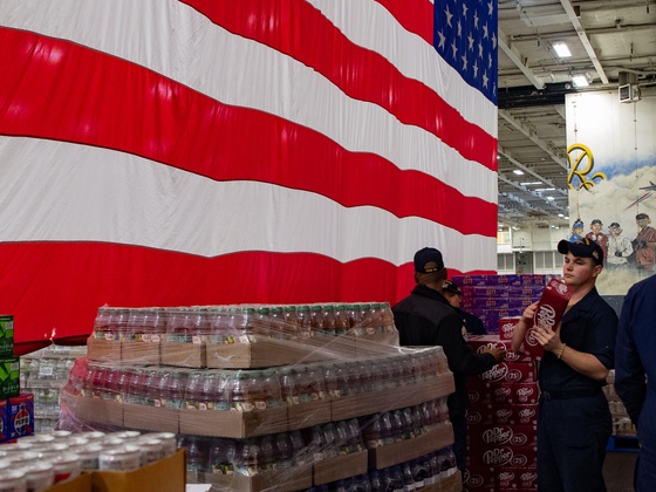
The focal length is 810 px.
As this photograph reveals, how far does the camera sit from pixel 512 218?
155 feet

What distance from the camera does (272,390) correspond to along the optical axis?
10.9ft

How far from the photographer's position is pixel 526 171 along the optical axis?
3286 centimetres

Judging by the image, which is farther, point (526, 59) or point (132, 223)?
point (526, 59)

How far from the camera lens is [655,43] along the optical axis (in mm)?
18424

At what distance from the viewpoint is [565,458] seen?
171 inches

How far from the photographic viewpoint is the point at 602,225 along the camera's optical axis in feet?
60.4

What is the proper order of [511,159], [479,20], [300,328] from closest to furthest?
[300,328] → [479,20] → [511,159]

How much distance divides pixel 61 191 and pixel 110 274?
21.5 inches

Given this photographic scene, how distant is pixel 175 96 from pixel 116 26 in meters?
0.57

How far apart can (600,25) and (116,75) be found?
49.5 ft

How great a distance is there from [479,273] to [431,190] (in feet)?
7.85

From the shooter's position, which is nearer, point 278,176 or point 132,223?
point 132,223

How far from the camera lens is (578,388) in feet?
14.2

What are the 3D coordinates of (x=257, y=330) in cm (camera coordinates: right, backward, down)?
(-30, -341, 36)

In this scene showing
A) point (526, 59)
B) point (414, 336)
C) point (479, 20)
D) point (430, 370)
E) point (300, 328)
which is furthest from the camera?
point (526, 59)

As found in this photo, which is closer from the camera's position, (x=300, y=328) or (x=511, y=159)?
(x=300, y=328)

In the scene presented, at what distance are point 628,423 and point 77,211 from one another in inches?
257

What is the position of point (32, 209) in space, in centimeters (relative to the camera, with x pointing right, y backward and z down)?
(-145, -400, -18)

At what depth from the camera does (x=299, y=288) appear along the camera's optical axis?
20.4 ft

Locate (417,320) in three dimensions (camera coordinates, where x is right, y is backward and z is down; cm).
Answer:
(59, -528, 49)

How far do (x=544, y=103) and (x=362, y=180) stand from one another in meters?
14.9

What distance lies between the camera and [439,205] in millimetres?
9468
